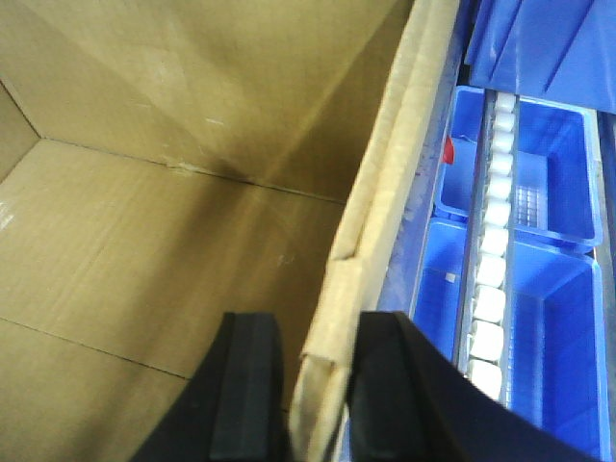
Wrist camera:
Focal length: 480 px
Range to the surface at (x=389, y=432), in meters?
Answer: 0.078 meters
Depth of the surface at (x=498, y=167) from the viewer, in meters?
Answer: 0.522 meters
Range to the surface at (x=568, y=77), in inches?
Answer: 22.1 inches
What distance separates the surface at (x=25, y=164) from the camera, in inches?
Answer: 15.2 inches
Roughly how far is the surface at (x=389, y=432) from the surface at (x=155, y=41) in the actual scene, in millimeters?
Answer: 267 millimeters
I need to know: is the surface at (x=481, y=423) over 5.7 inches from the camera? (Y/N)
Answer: N
